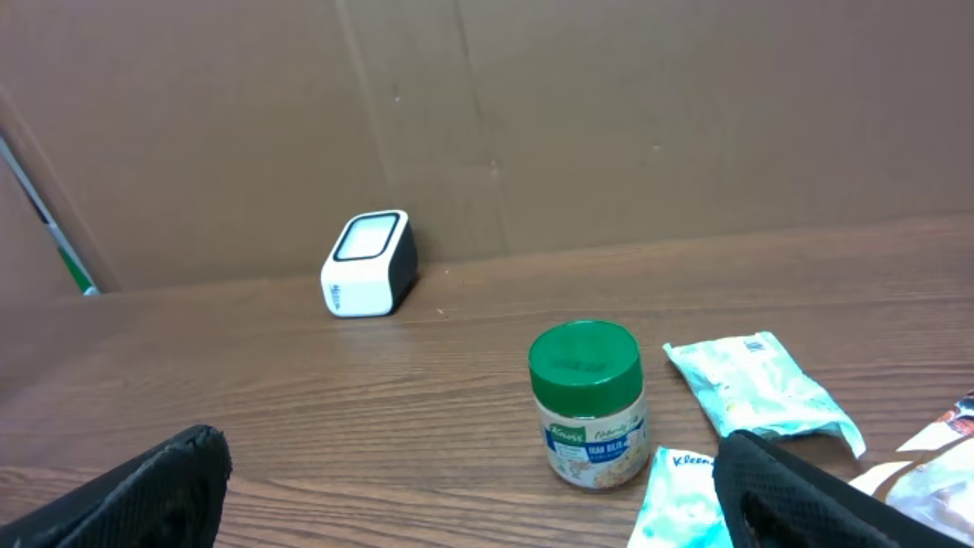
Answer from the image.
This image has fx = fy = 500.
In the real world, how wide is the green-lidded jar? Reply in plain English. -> About 58 mm across.
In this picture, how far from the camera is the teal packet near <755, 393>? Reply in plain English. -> I'd say 307 mm.
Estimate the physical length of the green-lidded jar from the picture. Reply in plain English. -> Roughly 100 mm.
